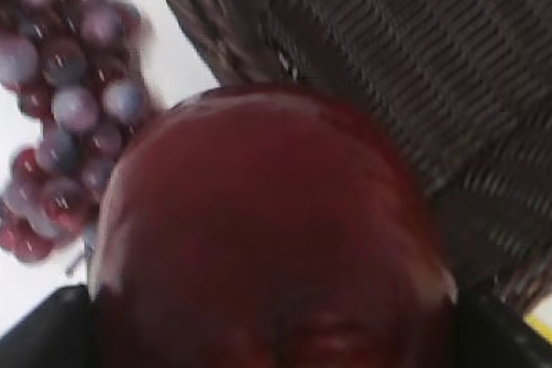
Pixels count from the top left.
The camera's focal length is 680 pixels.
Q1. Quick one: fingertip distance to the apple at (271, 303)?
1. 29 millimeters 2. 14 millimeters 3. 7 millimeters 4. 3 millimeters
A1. 1

